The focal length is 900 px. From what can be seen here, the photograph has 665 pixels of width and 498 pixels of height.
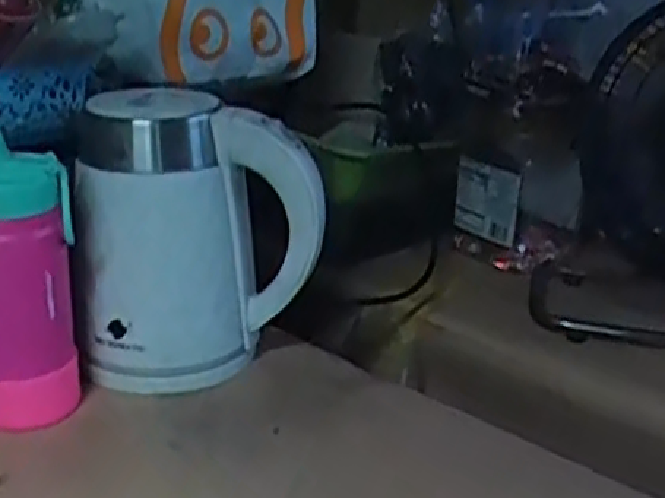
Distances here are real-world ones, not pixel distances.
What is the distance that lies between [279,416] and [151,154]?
220 millimetres

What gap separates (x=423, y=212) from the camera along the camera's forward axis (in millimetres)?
1012

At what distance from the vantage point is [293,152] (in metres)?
0.662

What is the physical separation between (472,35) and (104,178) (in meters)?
0.513

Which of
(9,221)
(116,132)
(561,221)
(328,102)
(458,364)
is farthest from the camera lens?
(328,102)

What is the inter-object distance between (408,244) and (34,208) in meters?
0.498

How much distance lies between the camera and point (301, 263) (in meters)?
0.705

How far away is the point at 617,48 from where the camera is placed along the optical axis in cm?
75.6

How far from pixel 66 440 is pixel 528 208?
618 millimetres

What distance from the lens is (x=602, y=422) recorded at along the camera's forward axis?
80.3 cm

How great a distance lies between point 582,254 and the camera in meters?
0.996

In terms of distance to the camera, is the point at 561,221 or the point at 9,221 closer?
the point at 9,221

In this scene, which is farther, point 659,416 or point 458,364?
point 458,364

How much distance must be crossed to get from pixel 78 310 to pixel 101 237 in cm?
6.2

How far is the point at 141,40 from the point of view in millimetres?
796

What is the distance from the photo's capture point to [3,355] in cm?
62.1

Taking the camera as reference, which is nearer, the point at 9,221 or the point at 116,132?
the point at 9,221

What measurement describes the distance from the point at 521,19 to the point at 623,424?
16.90 inches

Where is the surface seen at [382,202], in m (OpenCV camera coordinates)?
(0.055, -0.051, 0.989)

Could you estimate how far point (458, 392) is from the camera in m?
0.908

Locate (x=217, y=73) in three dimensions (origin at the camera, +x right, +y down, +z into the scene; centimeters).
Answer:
(-10.8, -16.4, 84.0)

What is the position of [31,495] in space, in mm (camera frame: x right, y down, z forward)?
(-190, 156, 561)

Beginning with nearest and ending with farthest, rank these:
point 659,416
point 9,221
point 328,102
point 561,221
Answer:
point 9,221 < point 659,416 < point 561,221 < point 328,102
